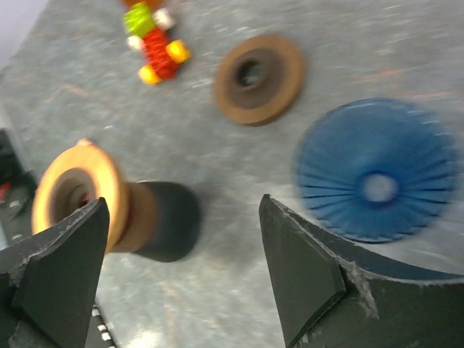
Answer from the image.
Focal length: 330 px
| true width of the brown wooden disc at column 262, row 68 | 99 mm |
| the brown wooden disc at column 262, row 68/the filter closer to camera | The filter |
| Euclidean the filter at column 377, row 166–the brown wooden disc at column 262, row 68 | 152 mm |
